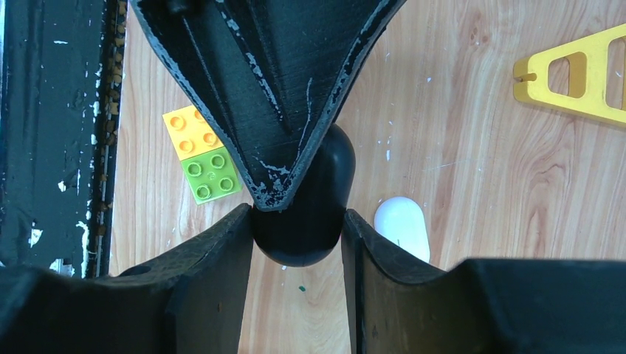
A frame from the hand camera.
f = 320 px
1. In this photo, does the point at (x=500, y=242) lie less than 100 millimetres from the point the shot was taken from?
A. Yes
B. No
B
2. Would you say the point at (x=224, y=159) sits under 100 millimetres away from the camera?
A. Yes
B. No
B
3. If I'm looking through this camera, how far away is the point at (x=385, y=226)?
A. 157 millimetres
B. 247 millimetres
B
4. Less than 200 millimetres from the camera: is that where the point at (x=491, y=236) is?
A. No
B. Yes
A
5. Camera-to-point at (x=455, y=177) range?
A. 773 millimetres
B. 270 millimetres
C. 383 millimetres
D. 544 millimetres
B
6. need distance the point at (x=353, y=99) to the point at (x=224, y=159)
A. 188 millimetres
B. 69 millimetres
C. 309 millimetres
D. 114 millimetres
D
